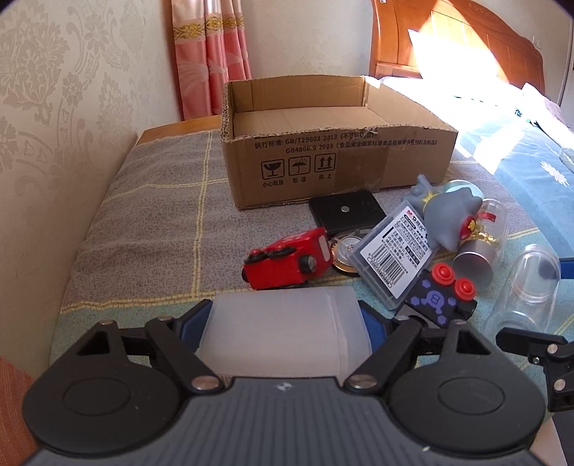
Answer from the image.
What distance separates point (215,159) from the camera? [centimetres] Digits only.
32.9
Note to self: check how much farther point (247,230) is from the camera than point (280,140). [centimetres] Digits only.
3.3
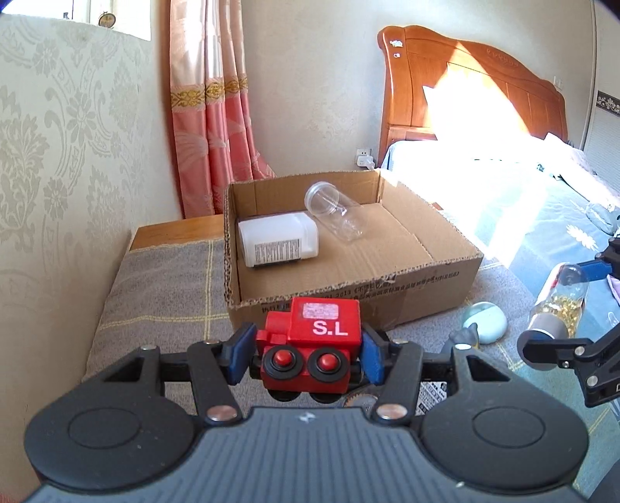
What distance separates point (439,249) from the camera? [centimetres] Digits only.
33.2
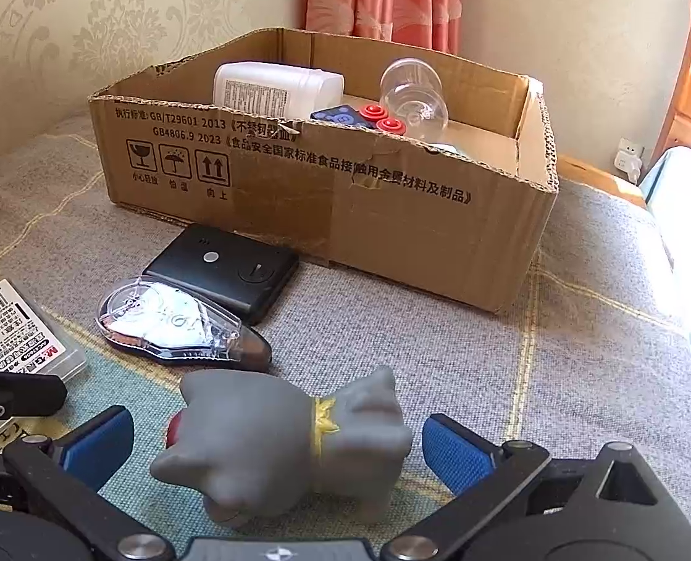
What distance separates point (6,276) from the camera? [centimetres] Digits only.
21.5
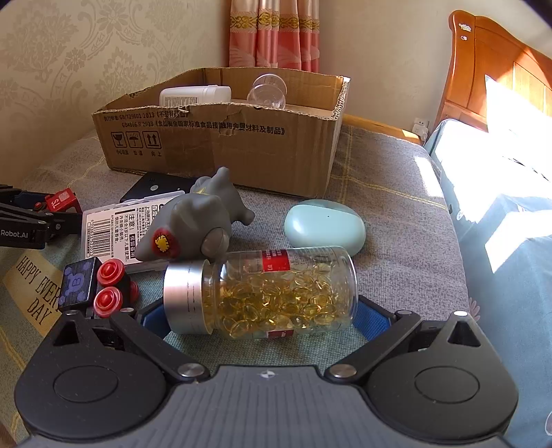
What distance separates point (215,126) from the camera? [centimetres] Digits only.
18.9
